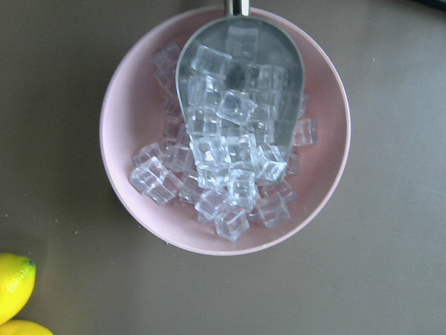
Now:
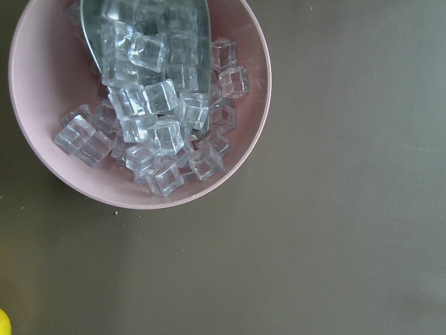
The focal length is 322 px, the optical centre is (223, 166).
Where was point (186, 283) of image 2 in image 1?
[228, 313]
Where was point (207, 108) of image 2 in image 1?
[284, 163]
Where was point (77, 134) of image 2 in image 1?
[152, 175]
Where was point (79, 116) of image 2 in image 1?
[154, 158]
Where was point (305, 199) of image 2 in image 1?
[348, 241]
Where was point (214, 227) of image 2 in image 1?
[260, 262]
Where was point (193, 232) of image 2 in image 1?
[239, 265]
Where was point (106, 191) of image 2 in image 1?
[178, 234]
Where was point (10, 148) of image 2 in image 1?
[69, 173]
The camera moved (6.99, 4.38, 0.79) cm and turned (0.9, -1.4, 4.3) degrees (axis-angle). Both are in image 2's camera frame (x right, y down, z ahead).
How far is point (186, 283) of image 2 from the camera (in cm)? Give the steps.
In image 1: (228, 313)
Lens distortion: small
With the camera's turn undone = (228, 313) rotated by (-0.9, 1.4, -4.3) degrees = (247, 318)
Parallax in x = 247 - 186 = 61 px
Pixels from centre = 247 - 223 = 24 px
Depth = (focal length × move right - pixels from centre × move ahead) / parallax = (322 × 6.99 - 24 × 0.79) / 61 = (2250.78 - 18.96) / 61 = 2231.82 / 61 = 36.6 cm
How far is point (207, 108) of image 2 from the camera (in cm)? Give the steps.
In image 1: (284, 163)
Lens distortion: small
With the camera's turn undone = (284, 163) rotated by (-0.9, 1.4, -4.3) degrees = (292, 163)
Parallax in x = 292 - 207 = 85 px
Pixels from centre = 292 - 223 = 69 px
Depth = (focal length × move right - pixels from centre × move ahead) / parallax = (322 × 6.99 - 69 × 0.79) / 85 = (2250.78 - 54.51) / 85 = 2196.27 / 85 = 25.8 cm
